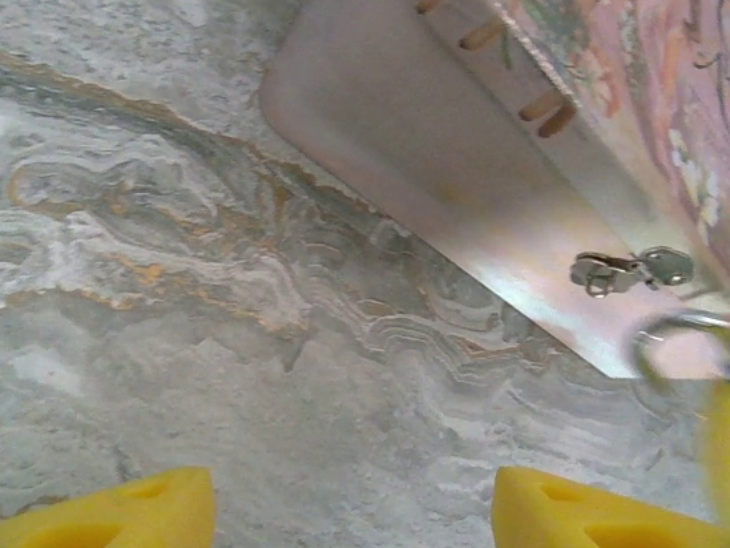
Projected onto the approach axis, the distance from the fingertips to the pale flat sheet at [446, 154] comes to 88 mm.
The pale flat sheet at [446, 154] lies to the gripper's right.
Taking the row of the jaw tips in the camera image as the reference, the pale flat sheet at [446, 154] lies above it.
